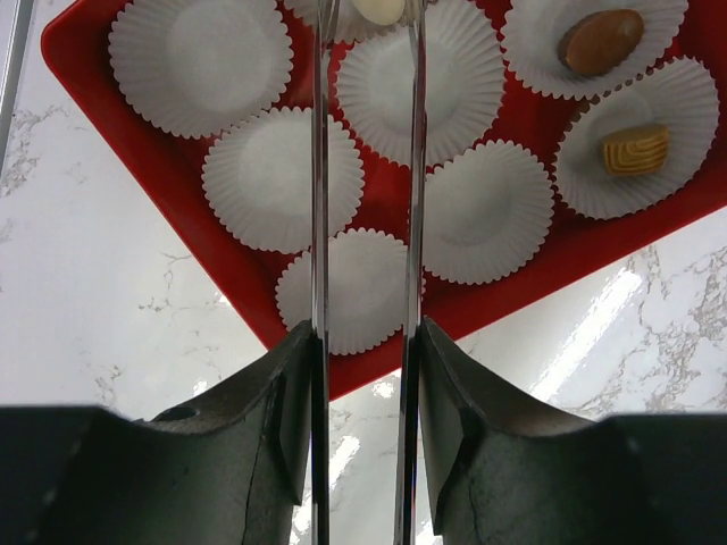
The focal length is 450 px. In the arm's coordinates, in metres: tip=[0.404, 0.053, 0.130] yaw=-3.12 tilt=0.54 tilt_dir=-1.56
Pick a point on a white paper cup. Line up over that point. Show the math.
White paper cup: pixel (675, 97)
Going straight down, the gripper lands at: (366, 250)
Offset right in the image ≈ 0.146 m
Offset up in the image ≈ 0.075 m
Image right, in the arm's axes = (cos(yaw), sin(yaw)) = (cos(-3.12), sin(-3.12)) = (-1.000, -0.022)
Image up, in the arm's axes = (-sin(yaw), cos(yaw)) = (0.022, -1.000)
Move = offset right × image right + offset up × image up = 0.146 × (-1.000, -0.022) + 0.075 × (0.022, -1.000) = (-0.144, -0.078) m
Goal = tip + move = (0.404, 0.053) + (-0.144, -0.078) = (0.260, -0.025) m
Distance to move = √((-0.144)² + (-0.078)²) = 0.164 m
Already lined up (within 0.02 m)? 0.164 ≥ 0.02, so no
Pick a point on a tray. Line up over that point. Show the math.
Tray: pixel (165, 164)
Going straight down, the gripper lands at: (366, 250)
Offset right in the image ≈ -0.095 m
Offset up in the image ≈ 0.047 m
Image right, in the arm's axes = (cos(yaw), sin(yaw)) = (cos(-3.12), sin(-3.12)) = (-1.000, -0.022)
Image up, in the arm's axes = (-sin(yaw), cos(yaw)) = (0.022, -1.000)
Move = offset right × image right + offset up × image up = -0.095 × (-1.000, -0.022) + 0.047 × (0.022, -1.000) = (0.096, -0.045) m
Goal = tip + move = (0.404, 0.053) + (0.096, -0.045) = (0.500, 0.008) m
Distance to move = √(0.096² + (-0.045)²) = 0.106 m
Already lined up (within 0.02 m)? 0.106 ≥ 0.02, so no
